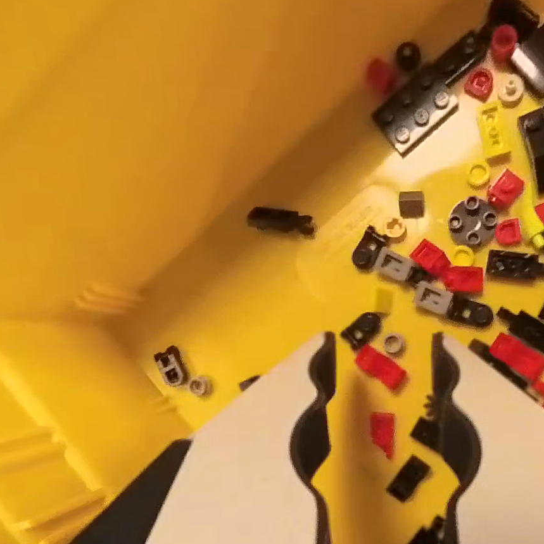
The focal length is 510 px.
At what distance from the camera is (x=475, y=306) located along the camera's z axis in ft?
0.52

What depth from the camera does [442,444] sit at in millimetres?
102

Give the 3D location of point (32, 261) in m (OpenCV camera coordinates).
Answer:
(-0.065, 0.000, 0.170)

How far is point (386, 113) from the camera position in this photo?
7.00 inches

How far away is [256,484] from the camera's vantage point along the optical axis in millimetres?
82

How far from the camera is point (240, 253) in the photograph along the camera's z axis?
195mm

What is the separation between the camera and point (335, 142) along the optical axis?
187 millimetres

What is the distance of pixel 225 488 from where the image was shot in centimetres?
8.2

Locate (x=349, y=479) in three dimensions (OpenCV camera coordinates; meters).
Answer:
(0.027, 0.074, 0.171)

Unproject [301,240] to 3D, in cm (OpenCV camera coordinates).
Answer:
(1.2, -0.9, 18.7)

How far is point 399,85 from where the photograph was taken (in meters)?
0.18

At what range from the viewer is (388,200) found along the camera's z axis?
7.00 inches
